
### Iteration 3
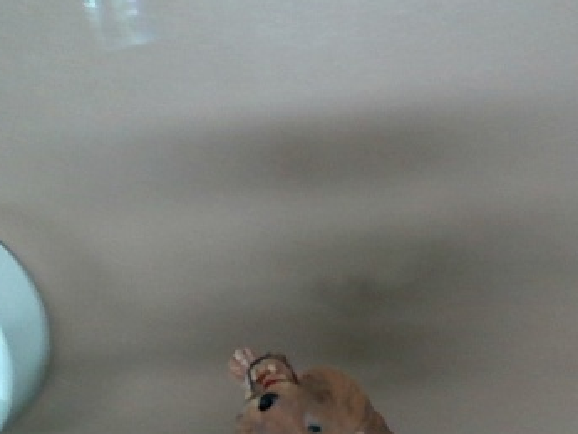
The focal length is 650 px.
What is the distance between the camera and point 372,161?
11.1 inches
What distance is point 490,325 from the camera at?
11.7 inches
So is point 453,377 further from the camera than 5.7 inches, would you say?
yep

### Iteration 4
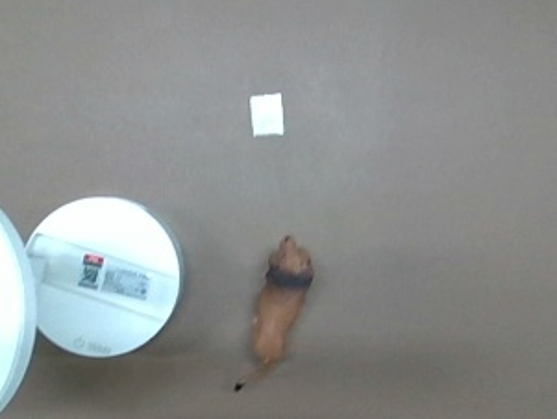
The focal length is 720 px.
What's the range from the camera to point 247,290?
22.2 inches
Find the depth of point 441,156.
22.4 inches
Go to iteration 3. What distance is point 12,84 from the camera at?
11.3 inches
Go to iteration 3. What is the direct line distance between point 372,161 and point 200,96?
3.1 inches
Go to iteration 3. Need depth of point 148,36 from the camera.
10.9 inches
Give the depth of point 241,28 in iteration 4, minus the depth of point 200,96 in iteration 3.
11.1 inches
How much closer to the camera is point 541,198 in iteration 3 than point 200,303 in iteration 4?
11.1 inches
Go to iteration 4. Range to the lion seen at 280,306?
20.0 inches
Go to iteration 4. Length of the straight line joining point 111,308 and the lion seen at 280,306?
5.0 inches
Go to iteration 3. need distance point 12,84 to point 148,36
2.4 inches
